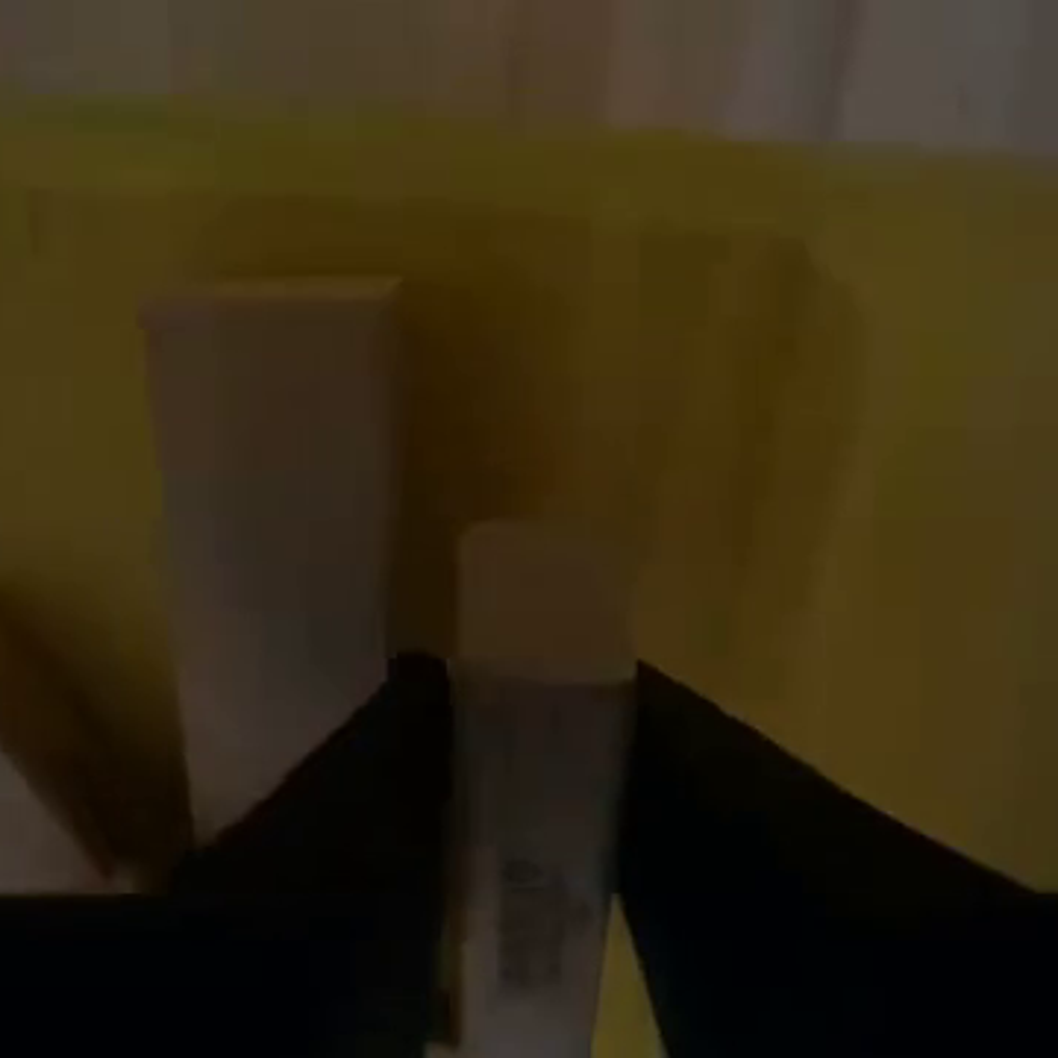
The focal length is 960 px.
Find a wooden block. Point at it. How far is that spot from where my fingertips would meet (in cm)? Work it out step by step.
Where the fingertips would meet: at (544, 704), depth ≈ 11.0 cm
Wooden block: at (268, 351), depth ≈ 9.3 cm
Ahead = object depth - fingertip depth = 9.3 - 11.0 = -1.7 cm
Right of the fingertips ≈ -2.8 cm
Down from the fingertips ≈ -3.7 cm
Total distance = √(ahead² + right² + down²) = √((-1.7)² + (-2.8)² + (-3.7)²) = 4.9 cm
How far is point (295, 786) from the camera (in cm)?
7.2
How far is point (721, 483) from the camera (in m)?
0.118
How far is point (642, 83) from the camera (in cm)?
10.0
